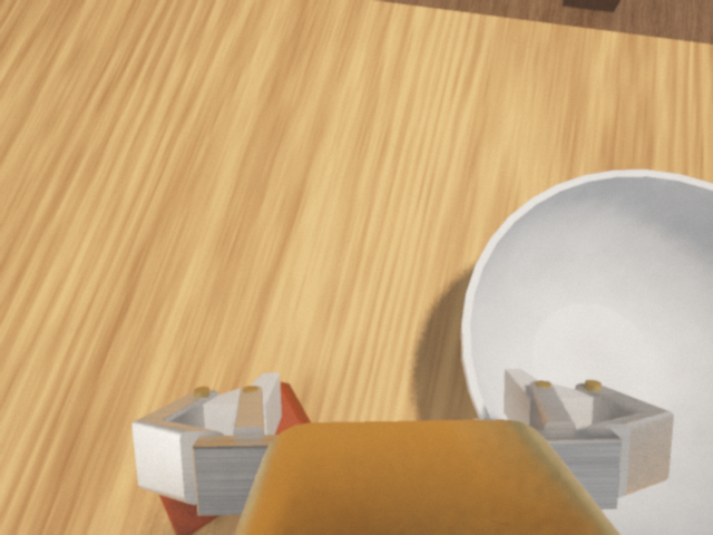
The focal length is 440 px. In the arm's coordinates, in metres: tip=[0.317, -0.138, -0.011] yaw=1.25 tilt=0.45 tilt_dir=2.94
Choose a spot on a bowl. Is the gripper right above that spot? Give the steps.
Bowl: pixel (608, 318)
Going straight down, the gripper lands at: (391, 396)
Offset right in the picture: about 0.113 m
Offset up in the picture: about 0.037 m
Picture right, in the arm's axes = (cos(yaw), sin(yaw)) = (cos(1.25), sin(1.25)) = (0.315, 0.949)
Picture up, in the arm's axes = (-sin(yaw), cos(yaw)) = (-0.949, 0.315)
Move = offset right * picture right + offset up * picture up = 0.113 * (0.315, 0.949) + 0.037 * (-0.949, 0.315) = (0.000, 0.119) m
New position = tip + move = (0.317, -0.138) + (0.000, 0.119) = (0.317, -0.019) m
Distance to move = sqrt(0.000^2 + 0.119^2) = 0.119 m
Lined up (within 0.02 m)? 0.119 >= 0.02, so no
